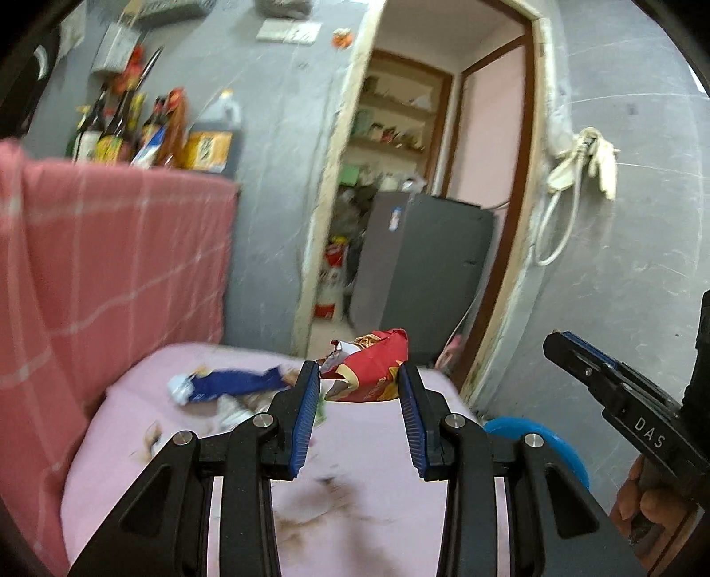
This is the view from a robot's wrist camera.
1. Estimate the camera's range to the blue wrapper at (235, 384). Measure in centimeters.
24.8
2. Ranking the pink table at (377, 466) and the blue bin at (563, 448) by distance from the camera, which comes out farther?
blue bin
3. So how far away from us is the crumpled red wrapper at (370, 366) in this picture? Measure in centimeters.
11.3
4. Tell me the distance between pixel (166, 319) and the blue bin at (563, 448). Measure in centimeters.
78.2
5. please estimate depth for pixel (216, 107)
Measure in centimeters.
48.0
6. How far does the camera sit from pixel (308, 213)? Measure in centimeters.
68.8
